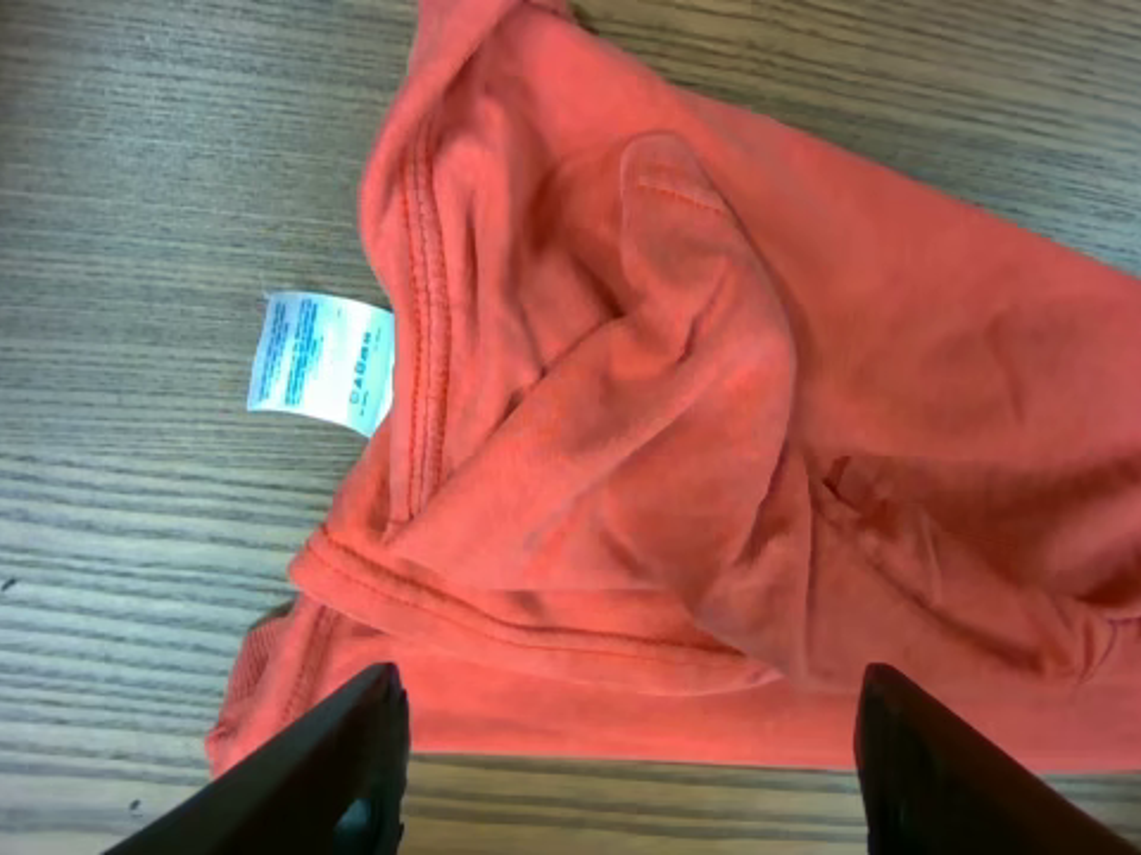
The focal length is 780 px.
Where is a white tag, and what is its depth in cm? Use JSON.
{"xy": [322, 366], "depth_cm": 19.8}
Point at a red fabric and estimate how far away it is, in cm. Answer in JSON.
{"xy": [809, 435], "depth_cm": 21.5}
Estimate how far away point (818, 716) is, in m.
0.250
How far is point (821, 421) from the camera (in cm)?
21.5
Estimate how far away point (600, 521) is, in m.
0.199
